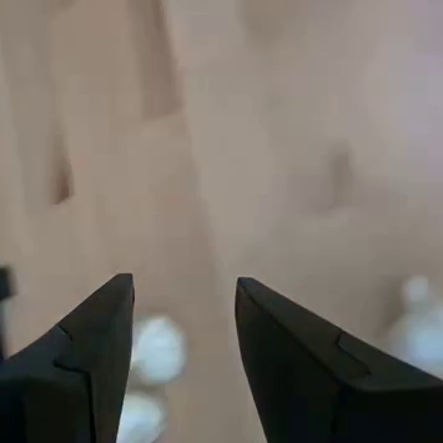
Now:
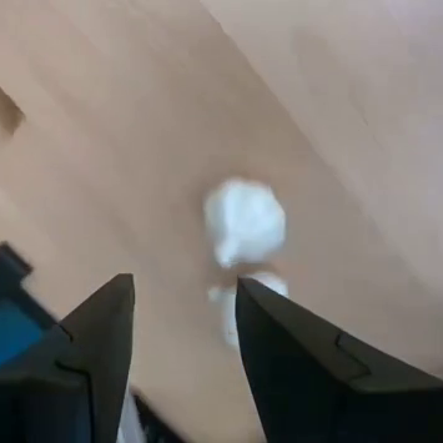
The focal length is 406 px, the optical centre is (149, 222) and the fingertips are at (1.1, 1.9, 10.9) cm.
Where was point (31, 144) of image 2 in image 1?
[65, 216]
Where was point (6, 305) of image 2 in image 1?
out of view
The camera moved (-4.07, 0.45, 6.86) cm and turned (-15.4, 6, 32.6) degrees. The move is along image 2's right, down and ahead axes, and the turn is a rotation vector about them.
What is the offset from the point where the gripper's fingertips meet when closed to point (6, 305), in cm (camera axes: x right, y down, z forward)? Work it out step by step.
Match in image 1: out of view, so can't triangulate
Estimated depth ~ 26.1 cm
Right of the camera = (x - centre x) * depth / focal length = (6 - 149) * 26.1 / 406 = -9.2 cm
Down from the camera = (y - centre y) * depth / focal length = (305 - 222) * 26.1 / 406 = 5.3 cm
From the fingertips = (right, down, depth) - fingertips = (-9.2, 5.3, 26.1) - (1.1, 1.9, 10.9) = (-10.3, 3.4, 15.2) cm
Would the fingertips close on that exact spot? no
